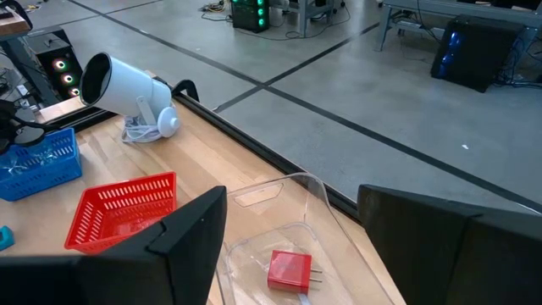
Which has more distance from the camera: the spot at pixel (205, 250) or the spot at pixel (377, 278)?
spot at pixel (377, 278)
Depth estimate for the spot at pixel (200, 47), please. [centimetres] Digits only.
326.2
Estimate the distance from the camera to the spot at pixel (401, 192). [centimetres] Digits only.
8.9
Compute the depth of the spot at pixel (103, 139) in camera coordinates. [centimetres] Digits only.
64.9
